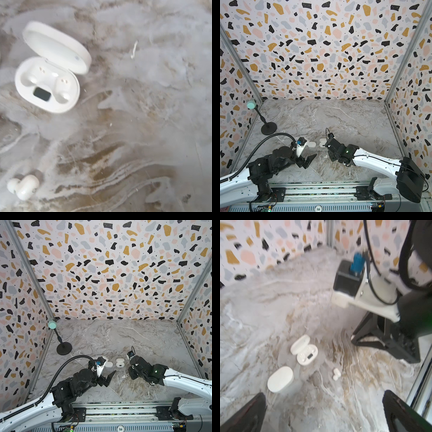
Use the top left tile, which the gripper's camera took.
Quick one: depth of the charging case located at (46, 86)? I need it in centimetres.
Around 17.7 centimetres.
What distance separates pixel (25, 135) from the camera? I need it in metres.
I'd say 0.181 metres.
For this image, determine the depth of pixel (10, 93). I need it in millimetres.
189 millimetres.
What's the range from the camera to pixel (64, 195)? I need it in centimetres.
About 17.4 centimetres.
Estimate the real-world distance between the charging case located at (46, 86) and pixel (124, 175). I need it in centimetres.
They're about 10.5 centimetres apart.
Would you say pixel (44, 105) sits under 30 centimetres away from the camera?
Yes
